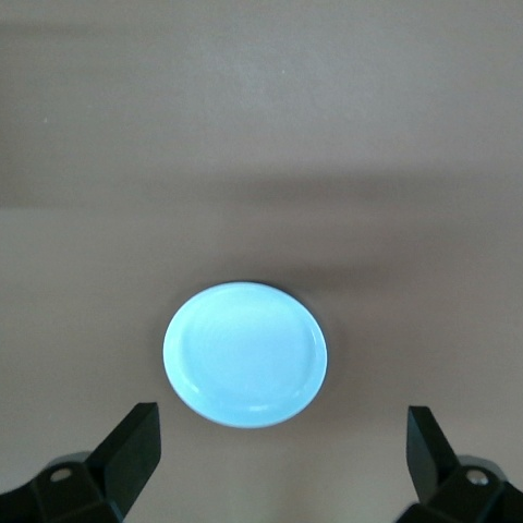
Query: I need to know whether the light-blue plate at pixel (243,349) is less than 8 inches from the hand's fingertips.
Result: No.
